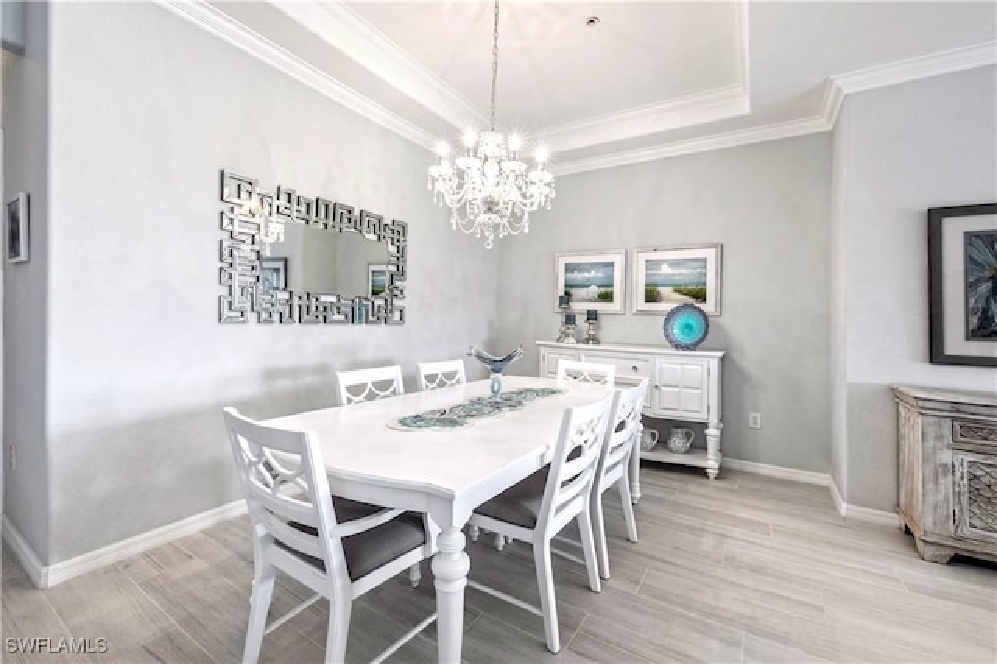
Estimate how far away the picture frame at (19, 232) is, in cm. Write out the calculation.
Opposite edges: (18, 193), (17, 263)
Real size ≈ 32.8 cm
Apparent size = √((18 - 17)² + (263 - 193)²) = 70 px
Focal length ≈ 460 px
Distance from the camera = focal length · real size / apparent size = 460 · 32.8 / 70 = 215.5 cm
